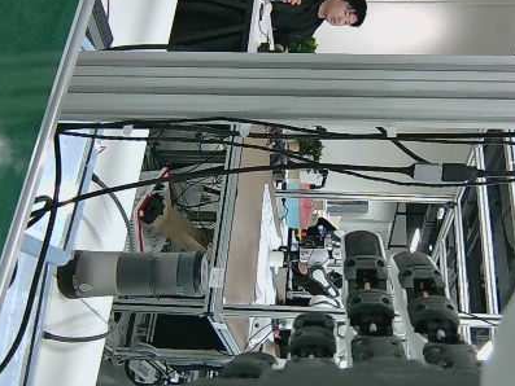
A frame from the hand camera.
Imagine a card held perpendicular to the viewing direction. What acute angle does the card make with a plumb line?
~8°
